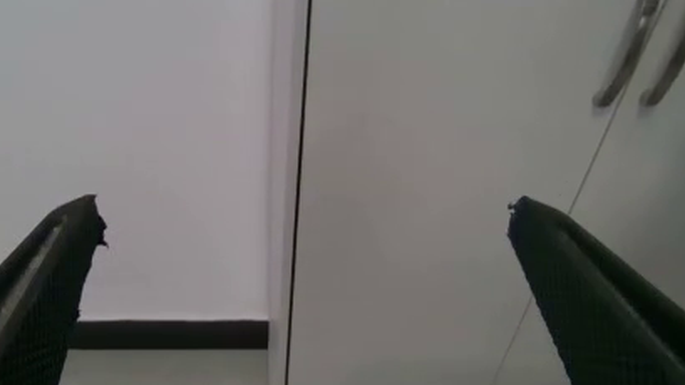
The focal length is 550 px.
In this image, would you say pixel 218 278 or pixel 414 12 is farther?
pixel 218 278

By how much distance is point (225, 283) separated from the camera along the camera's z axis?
0.776 m

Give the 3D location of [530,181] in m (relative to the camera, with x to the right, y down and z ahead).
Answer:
(0.145, -0.007, 0.455)

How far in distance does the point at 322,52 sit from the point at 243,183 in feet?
1.171

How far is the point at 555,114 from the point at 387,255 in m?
0.167

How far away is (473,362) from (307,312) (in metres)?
0.207

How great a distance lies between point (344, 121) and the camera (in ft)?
1.288

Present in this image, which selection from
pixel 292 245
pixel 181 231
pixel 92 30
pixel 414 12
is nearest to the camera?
pixel 414 12

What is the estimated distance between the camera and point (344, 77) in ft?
1.228

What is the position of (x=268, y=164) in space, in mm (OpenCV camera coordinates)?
(-94, -34, 675)

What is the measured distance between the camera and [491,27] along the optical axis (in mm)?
378

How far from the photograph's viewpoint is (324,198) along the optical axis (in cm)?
42.7

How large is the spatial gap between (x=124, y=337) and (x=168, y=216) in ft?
0.768

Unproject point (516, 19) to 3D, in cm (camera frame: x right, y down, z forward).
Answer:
(11.0, -11.1, 37.9)

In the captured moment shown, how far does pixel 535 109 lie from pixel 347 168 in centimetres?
14.0

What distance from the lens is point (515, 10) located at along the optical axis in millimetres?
376

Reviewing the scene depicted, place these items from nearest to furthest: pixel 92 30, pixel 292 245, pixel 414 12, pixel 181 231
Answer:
pixel 414 12 < pixel 292 245 < pixel 92 30 < pixel 181 231

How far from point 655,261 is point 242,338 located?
1.847ft

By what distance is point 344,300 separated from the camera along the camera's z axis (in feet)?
1.639

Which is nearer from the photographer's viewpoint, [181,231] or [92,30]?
[92,30]

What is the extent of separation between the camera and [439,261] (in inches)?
19.33

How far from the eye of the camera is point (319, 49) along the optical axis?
0.361 m

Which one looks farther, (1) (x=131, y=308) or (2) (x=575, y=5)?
(1) (x=131, y=308)
